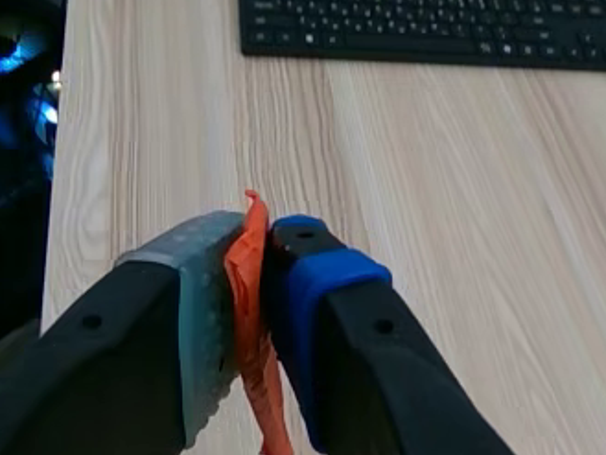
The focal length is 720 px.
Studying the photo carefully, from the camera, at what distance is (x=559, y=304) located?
459mm

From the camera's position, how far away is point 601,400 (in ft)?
1.38

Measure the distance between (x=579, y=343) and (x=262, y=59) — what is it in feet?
1.04

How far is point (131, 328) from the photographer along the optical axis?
0.09 meters

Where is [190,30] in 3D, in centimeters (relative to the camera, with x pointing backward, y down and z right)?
(-58.6, -16.0, -9.1)

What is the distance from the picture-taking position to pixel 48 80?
93.6 centimetres

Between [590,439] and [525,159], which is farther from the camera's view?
[525,159]

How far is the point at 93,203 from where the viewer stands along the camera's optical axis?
47.1 cm

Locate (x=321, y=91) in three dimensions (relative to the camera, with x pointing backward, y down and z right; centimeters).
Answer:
(-55.8, -10.5, 1.5)

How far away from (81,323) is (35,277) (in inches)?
43.61

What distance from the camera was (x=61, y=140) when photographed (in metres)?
0.50

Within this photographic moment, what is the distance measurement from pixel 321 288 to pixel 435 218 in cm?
40.5

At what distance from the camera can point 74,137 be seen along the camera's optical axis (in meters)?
0.50

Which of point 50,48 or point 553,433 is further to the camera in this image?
point 50,48

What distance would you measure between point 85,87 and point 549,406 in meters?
0.39

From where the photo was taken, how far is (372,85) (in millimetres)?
569

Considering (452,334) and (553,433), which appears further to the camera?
(452,334)

